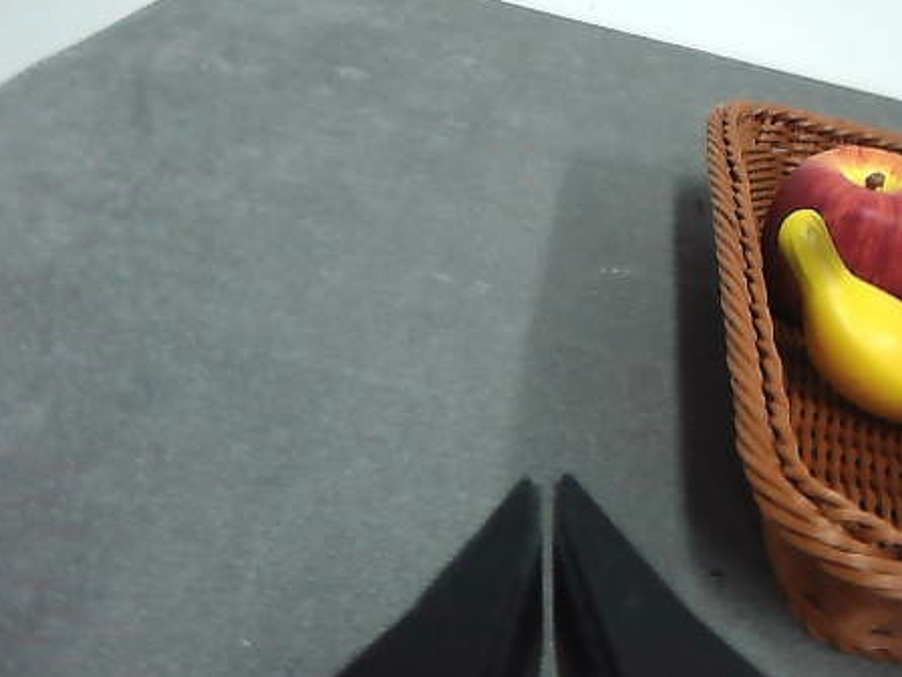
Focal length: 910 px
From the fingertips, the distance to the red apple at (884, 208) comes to 0.258 m.
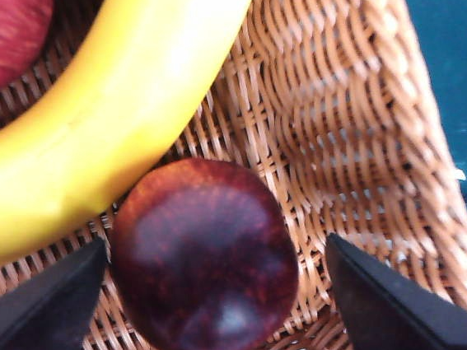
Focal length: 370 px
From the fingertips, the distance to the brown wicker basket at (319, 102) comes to 0.063 m.
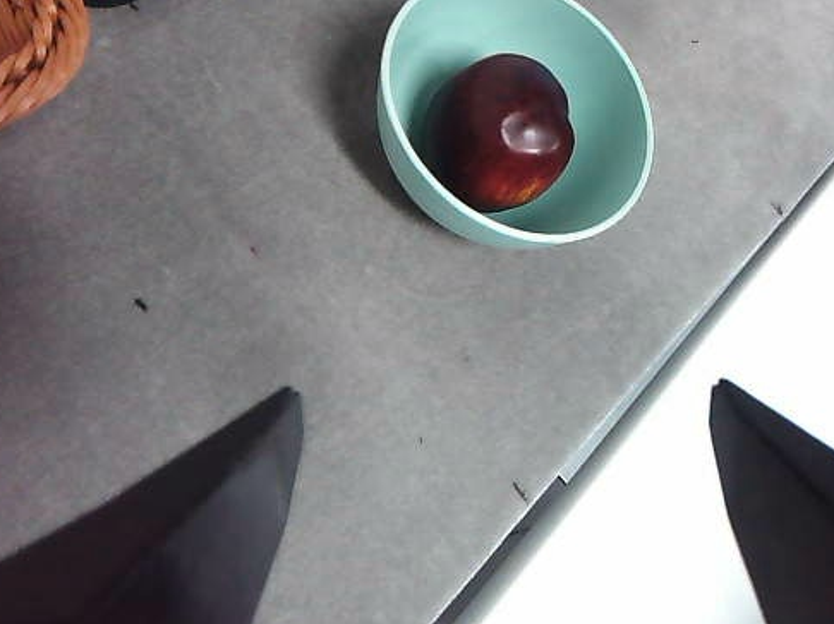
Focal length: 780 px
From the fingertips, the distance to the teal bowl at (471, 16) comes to 0.249 m.
